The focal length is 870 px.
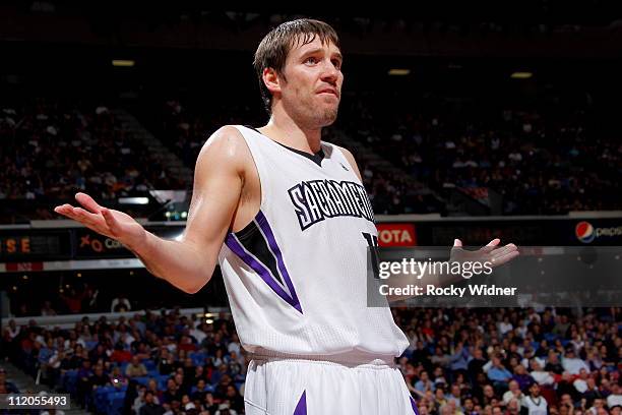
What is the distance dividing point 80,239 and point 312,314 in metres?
15.5

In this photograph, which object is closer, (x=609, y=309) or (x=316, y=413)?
(x=316, y=413)

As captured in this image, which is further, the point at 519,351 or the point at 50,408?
the point at 519,351

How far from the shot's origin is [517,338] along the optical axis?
16.2 meters

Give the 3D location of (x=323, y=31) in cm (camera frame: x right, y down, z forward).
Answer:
(4, -58, 286)

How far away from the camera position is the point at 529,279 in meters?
19.9

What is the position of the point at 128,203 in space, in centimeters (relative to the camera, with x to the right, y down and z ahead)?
(-377, -7, 1805)

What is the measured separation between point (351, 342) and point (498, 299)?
5.73ft

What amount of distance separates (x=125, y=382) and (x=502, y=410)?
5.40 m

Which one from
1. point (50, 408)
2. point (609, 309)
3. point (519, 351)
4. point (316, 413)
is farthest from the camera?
point (609, 309)

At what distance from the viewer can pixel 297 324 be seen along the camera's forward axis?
8.53ft

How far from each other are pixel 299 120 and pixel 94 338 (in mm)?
13464

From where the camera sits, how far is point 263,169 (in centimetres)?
271

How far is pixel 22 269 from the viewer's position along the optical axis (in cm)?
1775

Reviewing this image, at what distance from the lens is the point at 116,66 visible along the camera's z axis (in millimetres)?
24703

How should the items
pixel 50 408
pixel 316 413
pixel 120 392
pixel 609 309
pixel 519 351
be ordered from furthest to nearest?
pixel 609 309 → pixel 519 351 → pixel 120 392 → pixel 50 408 → pixel 316 413

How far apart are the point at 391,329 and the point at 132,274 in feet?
69.9

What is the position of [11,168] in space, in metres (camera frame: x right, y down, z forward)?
(-6.74, -0.88, 19.69)

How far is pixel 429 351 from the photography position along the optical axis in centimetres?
1520

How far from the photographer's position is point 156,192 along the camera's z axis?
1828 cm

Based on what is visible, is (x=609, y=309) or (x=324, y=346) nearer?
(x=324, y=346)

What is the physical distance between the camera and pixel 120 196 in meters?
18.5

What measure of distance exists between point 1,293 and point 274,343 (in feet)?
67.5
